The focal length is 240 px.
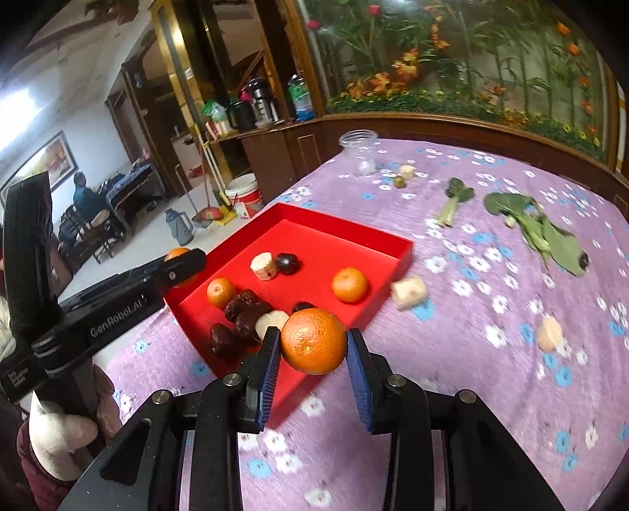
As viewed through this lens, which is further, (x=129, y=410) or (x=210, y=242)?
(x=210, y=242)

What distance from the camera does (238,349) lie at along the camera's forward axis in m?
0.219

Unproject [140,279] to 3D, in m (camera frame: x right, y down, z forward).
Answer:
(-0.091, 0.011, 0.103)

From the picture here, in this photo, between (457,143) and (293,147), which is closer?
(457,143)

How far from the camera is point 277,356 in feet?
0.344

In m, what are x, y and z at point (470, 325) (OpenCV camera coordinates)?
(0.154, 0.066, 0.195)

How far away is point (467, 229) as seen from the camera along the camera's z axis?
0.964ft

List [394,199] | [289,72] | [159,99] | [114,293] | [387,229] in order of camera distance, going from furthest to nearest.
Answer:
1. [159,99]
2. [289,72]
3. [394,199]
4. [387,229]
5. [114,293]

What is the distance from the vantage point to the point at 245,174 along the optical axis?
204.7cm

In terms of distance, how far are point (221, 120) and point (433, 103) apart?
1498 millimetres

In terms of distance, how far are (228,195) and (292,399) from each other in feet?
6.572

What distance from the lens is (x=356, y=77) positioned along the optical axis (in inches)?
43.74

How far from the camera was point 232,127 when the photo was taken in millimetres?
1493

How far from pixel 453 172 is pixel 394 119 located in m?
0.882

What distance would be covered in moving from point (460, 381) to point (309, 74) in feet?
5.163

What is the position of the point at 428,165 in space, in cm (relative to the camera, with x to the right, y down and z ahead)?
(25.8, -20.8, 47.7)

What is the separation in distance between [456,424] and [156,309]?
0.138 metres

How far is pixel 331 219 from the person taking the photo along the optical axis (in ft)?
1.072

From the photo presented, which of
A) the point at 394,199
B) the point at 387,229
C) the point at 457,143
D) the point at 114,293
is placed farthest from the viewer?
the point at 457,143

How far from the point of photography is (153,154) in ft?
9.213

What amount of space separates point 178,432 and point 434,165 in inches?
23.11

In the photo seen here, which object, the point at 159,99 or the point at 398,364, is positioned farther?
the point at 159,99

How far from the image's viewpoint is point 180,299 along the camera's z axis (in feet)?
1.008
